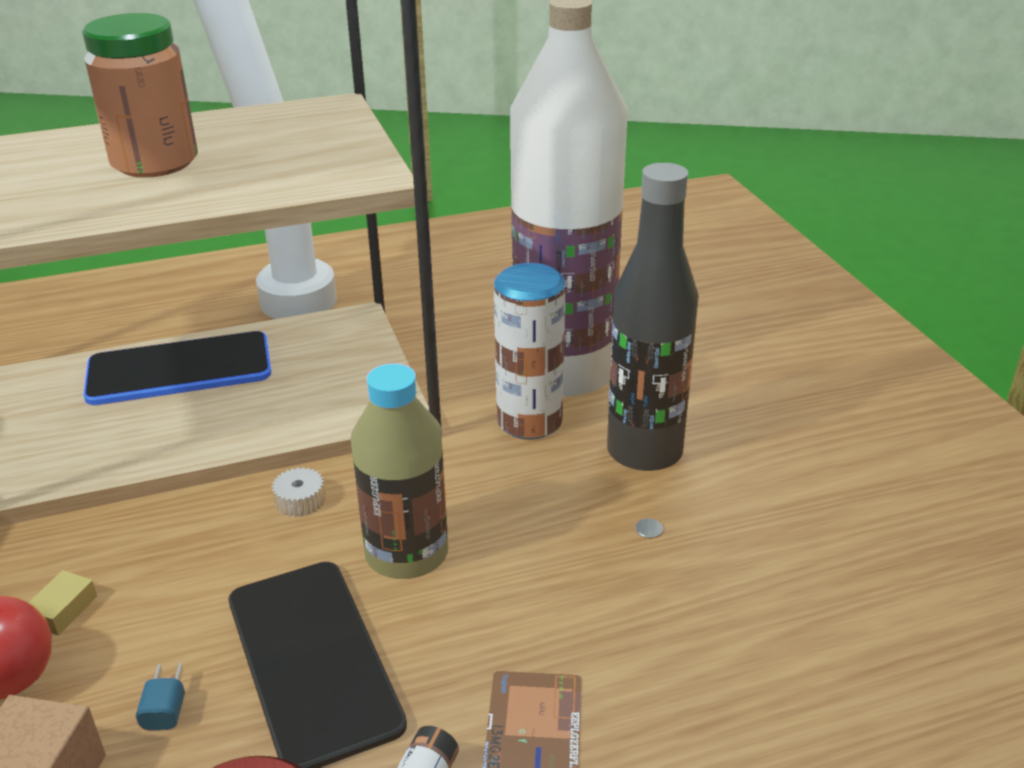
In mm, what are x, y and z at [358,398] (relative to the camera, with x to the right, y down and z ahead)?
(-125, 12, 885)

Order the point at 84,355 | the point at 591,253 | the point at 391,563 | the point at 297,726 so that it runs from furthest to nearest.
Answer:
the point at 84,355 > the point at 591,253 > the point at 391,563 > the point at 297,726

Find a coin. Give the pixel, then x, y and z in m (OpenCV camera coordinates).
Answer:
(649, 528), at (0.098, 0.103, 0.769)

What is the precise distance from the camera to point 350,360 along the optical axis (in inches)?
36.68

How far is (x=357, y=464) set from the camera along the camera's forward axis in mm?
693

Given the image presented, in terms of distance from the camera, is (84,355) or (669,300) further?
(84,355)

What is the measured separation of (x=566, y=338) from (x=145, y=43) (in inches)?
14.89

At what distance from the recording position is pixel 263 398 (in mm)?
886

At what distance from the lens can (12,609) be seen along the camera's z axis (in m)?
0.640

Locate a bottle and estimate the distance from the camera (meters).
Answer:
(653, 331), 0.755 meters

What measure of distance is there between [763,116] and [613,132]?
2981 millimetres

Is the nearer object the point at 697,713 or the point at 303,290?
the point at 697,713

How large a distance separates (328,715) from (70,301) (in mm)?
594

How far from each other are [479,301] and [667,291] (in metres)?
0.328

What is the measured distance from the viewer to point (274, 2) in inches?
142.77

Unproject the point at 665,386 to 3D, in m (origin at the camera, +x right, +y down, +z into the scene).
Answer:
(0.111, 0.002, 0.782)

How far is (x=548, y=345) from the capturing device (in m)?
0.809

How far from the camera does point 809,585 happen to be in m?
0.724

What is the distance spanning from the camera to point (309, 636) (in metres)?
0.681
